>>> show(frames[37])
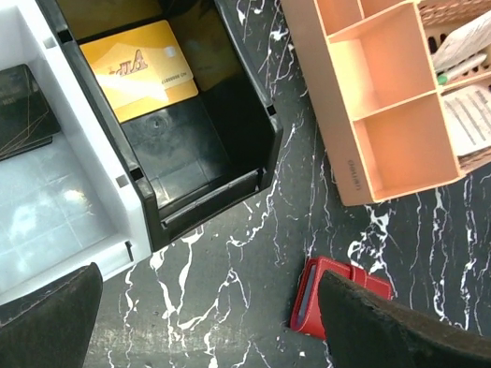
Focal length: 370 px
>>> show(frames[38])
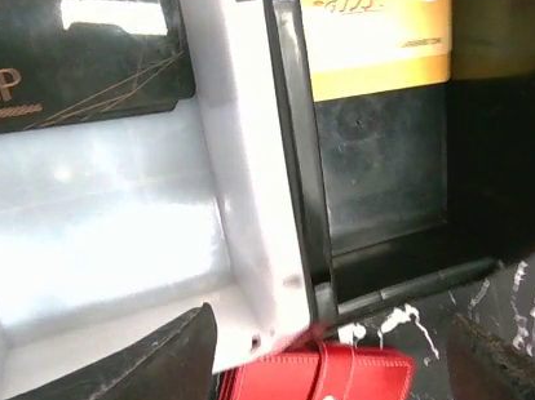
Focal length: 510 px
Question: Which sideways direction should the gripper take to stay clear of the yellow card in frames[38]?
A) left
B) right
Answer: A) left

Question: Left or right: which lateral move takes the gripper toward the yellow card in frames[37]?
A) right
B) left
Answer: B) left

